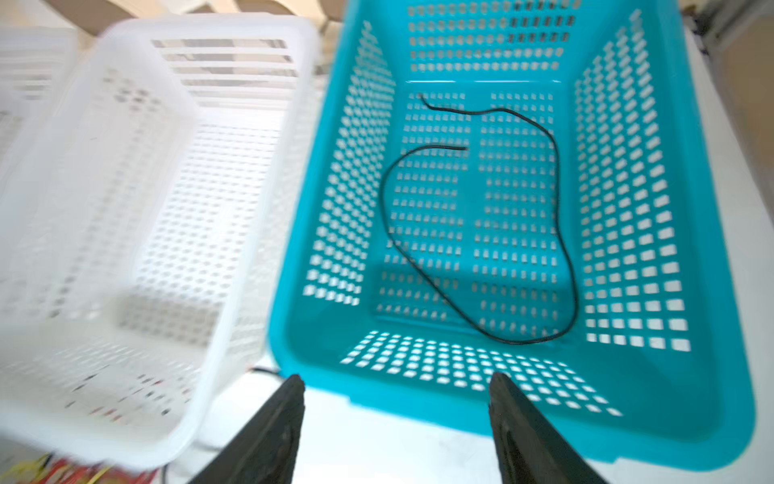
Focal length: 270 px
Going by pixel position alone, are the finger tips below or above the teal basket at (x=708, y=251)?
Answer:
The finger tips appear below the teal basket at (x=708, y=251) in the photo.
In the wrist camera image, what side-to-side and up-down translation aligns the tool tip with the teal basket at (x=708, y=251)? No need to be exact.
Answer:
7 in right and 0 in up, roughly.
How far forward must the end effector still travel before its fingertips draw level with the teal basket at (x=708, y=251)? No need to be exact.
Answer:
Roughly 3 in ahead of the tips.
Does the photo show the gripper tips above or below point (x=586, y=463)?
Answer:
The gripper tips appear above point (x=586, y=463) in the photo.
